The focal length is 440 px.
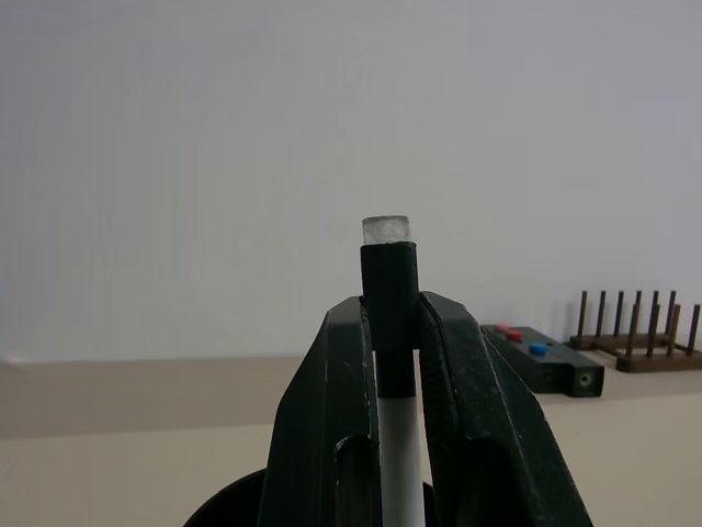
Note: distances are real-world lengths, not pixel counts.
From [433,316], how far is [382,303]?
1.4 centimetres

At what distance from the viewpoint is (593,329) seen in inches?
28.89

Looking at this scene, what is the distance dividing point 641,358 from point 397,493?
25.93 inches

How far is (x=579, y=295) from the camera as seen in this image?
28.70 inches

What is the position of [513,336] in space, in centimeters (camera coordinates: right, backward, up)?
(22.6, -60.7, -9.8)

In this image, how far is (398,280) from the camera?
9.7 centimetres

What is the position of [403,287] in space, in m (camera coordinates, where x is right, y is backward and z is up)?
(0.011, -0.097, -0.005)

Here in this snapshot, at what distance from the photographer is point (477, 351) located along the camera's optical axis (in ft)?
0.240

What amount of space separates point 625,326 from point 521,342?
29.0cm

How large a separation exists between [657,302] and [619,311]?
113 mm

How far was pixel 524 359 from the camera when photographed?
1.793 ft

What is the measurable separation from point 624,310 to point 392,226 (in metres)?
0.806

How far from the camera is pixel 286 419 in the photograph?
0.213 feet

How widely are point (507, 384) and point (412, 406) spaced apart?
0.123 feet

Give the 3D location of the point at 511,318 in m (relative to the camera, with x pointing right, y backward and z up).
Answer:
(0.258, -0.703, -0.085)

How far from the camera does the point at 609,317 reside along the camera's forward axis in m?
0.742

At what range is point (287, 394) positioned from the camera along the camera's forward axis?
6.9 centimetres

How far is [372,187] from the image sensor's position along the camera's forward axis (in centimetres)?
60.9
